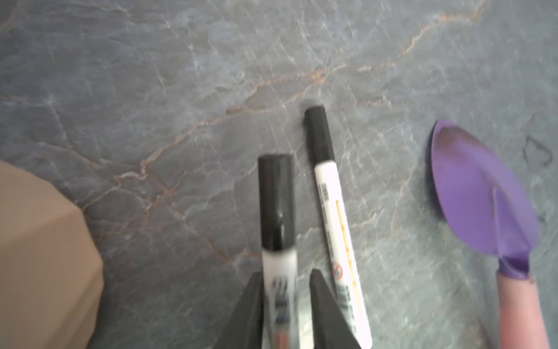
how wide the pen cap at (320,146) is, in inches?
0.5 in.
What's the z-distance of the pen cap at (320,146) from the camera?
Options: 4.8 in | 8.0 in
4.8 in
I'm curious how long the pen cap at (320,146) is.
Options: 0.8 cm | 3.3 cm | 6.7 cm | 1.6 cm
3.3 cm
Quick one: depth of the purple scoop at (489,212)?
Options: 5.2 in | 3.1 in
5.2 in
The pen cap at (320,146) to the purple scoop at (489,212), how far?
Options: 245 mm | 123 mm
123 mm
